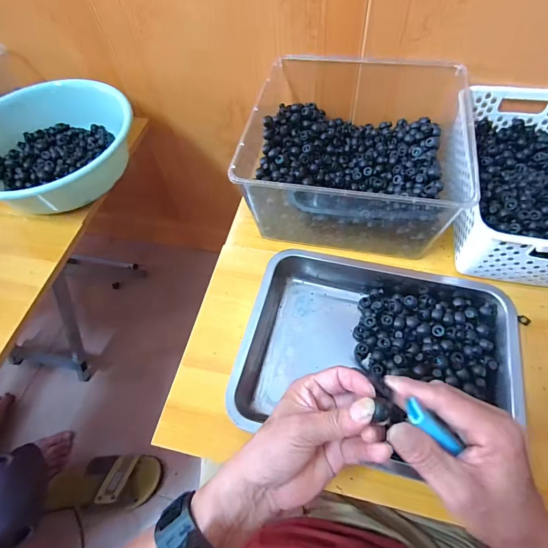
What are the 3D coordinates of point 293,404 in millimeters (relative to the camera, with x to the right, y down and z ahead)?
(17, 113, 303)

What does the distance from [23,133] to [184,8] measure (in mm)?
393

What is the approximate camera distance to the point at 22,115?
2.171ft

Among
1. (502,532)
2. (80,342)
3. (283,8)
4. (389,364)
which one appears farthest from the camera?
(80,342)

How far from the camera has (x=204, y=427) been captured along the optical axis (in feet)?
1.445

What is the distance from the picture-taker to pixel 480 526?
9.04 inches

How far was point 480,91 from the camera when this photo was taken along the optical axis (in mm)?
549

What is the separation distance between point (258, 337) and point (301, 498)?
192 mm

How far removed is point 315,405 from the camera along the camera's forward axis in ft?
0.995

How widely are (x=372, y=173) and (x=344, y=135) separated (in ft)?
0.327

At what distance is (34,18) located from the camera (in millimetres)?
635

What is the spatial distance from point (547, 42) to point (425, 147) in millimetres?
205

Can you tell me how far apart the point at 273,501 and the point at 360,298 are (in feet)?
0.925

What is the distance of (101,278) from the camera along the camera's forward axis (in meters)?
1.120

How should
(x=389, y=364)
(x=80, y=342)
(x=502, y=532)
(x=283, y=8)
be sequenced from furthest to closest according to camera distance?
(x=80, y=342) → (x=283, y=8) → (x=389, y=364) → (x=502, y=532)

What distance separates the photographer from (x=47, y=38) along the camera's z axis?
2.172 feet

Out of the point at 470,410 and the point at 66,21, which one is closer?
the point at 470,410

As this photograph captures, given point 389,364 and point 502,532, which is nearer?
point 502,532

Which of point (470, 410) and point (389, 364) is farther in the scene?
point (389, 364)

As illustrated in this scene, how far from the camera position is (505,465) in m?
0.230

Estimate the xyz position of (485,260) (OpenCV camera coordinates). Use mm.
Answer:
(276, -17, 455)

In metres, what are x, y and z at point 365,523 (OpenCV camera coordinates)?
(0.106, 0.291, 0.408)

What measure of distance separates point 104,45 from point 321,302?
622mm
